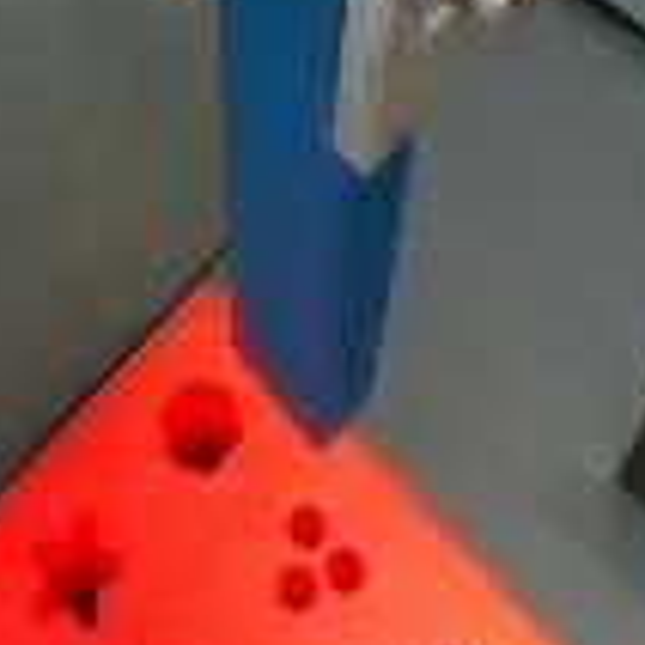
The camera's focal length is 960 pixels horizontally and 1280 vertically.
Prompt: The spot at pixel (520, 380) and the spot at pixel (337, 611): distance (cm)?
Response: 16.2 cm

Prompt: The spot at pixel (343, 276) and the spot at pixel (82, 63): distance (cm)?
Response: 30.9 cm

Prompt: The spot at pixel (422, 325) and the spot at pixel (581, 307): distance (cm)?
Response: 8.5 cm

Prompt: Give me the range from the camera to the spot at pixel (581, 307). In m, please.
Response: 0.522 m

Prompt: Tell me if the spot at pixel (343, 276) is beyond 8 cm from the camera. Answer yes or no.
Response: yes

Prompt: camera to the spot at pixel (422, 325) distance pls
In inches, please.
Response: 20.0 in

